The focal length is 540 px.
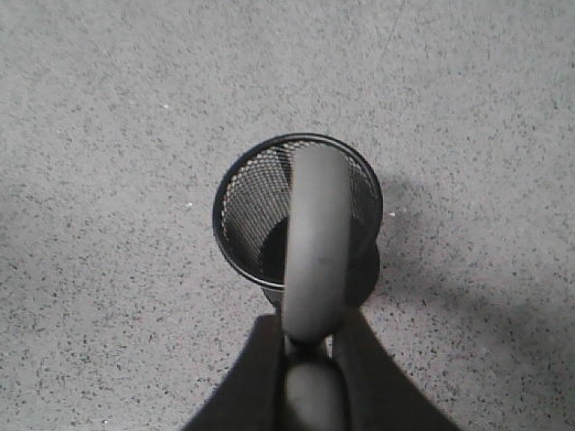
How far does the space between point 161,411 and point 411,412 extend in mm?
295

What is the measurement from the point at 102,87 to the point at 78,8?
0.334ft

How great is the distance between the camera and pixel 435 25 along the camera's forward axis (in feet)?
1.388

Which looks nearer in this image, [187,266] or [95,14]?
[187,266]

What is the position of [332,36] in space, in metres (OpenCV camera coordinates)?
(0.037, -0.146, 0.438)

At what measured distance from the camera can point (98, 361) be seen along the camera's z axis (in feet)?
1.182

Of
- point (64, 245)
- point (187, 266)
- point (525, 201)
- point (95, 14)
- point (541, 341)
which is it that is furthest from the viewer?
point (95, 14)

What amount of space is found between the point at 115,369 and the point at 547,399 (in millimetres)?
262

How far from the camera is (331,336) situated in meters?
0.102

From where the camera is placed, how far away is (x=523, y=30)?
405 millimetres

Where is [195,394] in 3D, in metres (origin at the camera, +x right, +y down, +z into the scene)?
(-0.056, 0.110, 0.340)

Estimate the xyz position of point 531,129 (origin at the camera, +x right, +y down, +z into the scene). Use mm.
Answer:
(170, -60, 371)

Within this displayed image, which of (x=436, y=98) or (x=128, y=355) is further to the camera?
(x=436, y=98)

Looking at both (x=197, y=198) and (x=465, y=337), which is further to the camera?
(x=197, y=198)

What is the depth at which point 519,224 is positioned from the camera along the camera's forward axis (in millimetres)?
345

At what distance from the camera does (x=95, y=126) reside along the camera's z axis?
0.443 meters

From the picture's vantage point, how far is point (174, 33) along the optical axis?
47.0cm

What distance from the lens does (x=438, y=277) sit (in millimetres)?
341

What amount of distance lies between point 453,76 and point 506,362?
0.685 ft

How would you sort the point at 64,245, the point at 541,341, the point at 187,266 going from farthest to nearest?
1. the point at 64,245
2. the point at 187,266
3. the point at 541,341

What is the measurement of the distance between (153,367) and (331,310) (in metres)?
0.284

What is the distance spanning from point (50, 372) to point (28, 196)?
0.139 meters

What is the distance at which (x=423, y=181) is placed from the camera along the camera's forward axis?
14.58 inches
